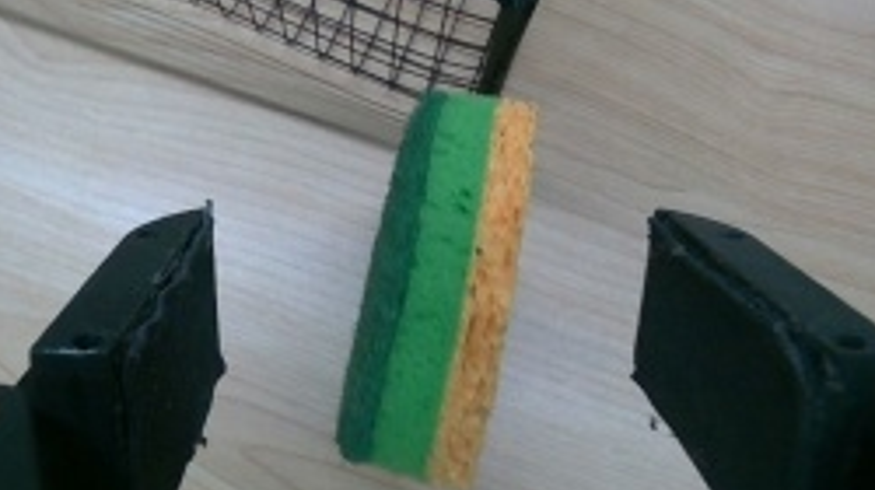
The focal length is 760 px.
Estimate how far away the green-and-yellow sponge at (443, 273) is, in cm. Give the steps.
Real size ≈ 7.2 cm
Edge pixels: (402, 469), (481, 100)
Size in pixels = √((481 - 402)² + (469 - 100)²) = 377 px
Distance from the camera = focal length × real size / size in pixels = 760 × 7.2 / 377 = 14.5 cm
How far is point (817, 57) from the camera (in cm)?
26.7
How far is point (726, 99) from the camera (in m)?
0.262
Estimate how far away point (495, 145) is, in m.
0.146
